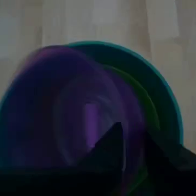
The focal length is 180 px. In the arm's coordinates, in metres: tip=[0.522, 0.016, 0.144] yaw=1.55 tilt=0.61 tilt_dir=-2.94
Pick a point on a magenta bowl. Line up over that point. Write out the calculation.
Magenta bowl: pixel (63, 109)
Going straight down, the gripper lands at: (136, 135)
Error right in the picture: about -0.054 m
Error up in the picture: about 0.017 m
Picture right, in the arm's axes = (cos(yaw), sin(yaw)) = (cos(1.55), sin(1.55)) = (0.021, 1.000)
Picture up, in the arm's axes = (-sin(yaw), cos(yaw)) = (-1.000, 0.021)
Move = error right * picture right + error up * picture up = -0.054 * (0.021, 1.000) + 0.017 * (-1.000, 0.021) = (-0.018, -0.054) m
Target = tip + move = (0.522, 0.016) + (-0.018, -0.054) = (0.504, -0.038) m
Distance to move = sqrt((-0.018)^2 + (-0.054)^2) = 0.057 m
Lined up already (within 0.02 m)? 0.057 >= 0.02, so no
